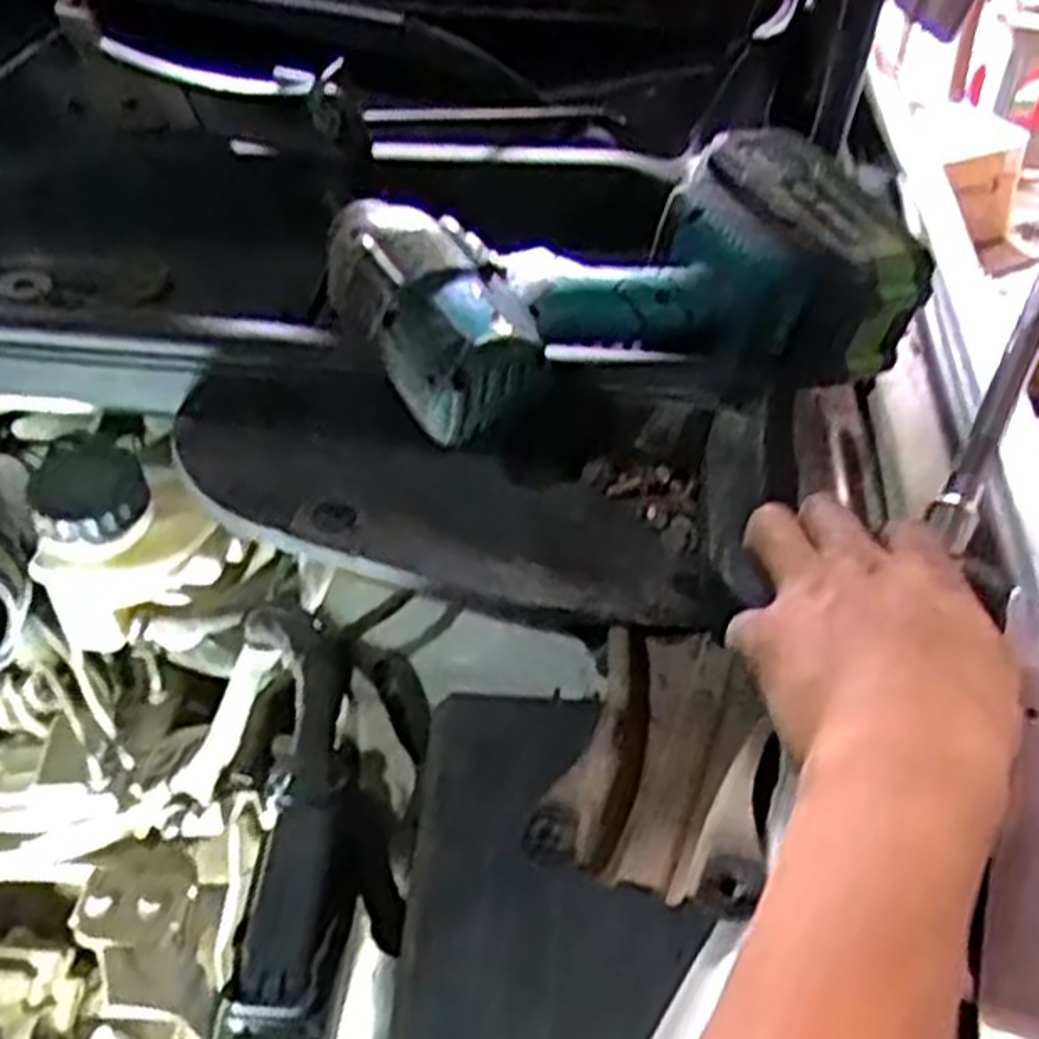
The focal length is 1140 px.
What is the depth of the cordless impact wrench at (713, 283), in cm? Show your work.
Opposite edges: (347, 325), (912, 234)
Actual size parallel to the image plane ≈ 26.2 cm
Apparent size = sqrt((912 - 347)^2 + (325 - 234)^2) = 572 px
Distance from the camera = focal length * actual size / apparent size = 1140 * 26.2 / 572 = 52.2 cm
